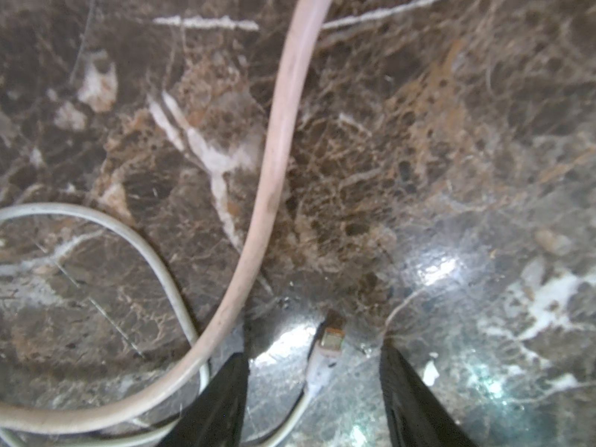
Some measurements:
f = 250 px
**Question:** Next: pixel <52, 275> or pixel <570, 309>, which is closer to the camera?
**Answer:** pixel <570, 309>

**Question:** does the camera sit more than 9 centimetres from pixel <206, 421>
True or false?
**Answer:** False

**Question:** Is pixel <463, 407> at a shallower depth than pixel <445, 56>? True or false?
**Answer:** False

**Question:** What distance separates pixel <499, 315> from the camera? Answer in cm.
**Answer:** 8.3

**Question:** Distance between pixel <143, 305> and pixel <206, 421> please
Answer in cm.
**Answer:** 5.7

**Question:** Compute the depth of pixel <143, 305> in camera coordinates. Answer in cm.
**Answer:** 10.4

